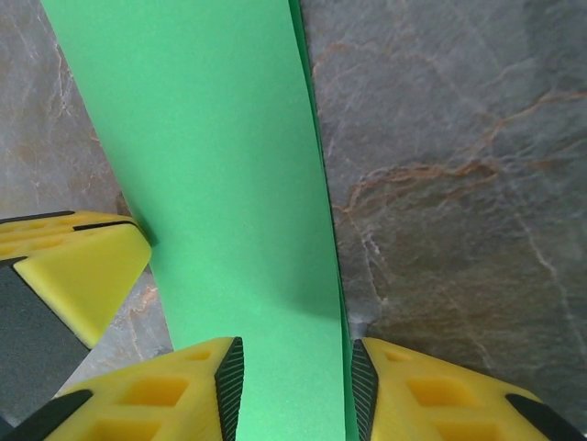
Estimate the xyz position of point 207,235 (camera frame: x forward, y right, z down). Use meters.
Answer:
(0.116, -0.029, 0.006)

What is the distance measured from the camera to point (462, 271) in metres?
0.069

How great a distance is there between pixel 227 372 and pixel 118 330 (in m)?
0.163

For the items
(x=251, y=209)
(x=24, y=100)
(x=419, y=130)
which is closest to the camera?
(x=419, y=130)

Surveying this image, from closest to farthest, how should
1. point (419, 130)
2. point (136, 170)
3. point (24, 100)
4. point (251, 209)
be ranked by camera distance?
point (419, 130)
point (251, 209)
point (136, 170)
point (24, 100)

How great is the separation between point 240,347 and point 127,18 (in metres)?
0.096

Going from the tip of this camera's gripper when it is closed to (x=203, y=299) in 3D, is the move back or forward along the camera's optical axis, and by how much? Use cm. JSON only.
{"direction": "forward", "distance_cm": 3.9}

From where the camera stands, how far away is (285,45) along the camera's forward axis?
0.074 meters

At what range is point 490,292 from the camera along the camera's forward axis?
2.67 inches

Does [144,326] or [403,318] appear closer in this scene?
[403,318]

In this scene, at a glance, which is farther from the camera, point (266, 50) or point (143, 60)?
point (143, 60)

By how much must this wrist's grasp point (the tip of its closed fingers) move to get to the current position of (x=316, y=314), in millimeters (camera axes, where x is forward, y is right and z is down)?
(6, 5, -8)

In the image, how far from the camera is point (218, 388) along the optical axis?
7.0 centimetres

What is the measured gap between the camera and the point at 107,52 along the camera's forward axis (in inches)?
4.38

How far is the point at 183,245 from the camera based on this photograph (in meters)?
0.127

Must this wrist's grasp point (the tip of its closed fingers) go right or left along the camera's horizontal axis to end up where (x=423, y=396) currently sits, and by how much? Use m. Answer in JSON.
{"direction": "right", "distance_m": 0.025}

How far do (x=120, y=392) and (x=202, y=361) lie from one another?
0.054 ft

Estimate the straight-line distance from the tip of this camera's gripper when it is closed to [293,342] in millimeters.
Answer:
17

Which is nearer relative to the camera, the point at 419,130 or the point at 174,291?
the point at 419,130

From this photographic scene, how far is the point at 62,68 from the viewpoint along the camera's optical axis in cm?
13.5

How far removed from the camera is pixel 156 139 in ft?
0.371

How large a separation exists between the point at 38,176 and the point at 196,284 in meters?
0.133

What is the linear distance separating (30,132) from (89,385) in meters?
0.166

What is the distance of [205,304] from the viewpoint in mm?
133

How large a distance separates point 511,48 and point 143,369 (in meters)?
0.085

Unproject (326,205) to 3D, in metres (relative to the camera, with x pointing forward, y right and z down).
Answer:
(0.083, 0.007, -0.003)

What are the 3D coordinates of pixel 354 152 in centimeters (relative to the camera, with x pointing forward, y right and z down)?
(7.4, 1.2, -1.3)
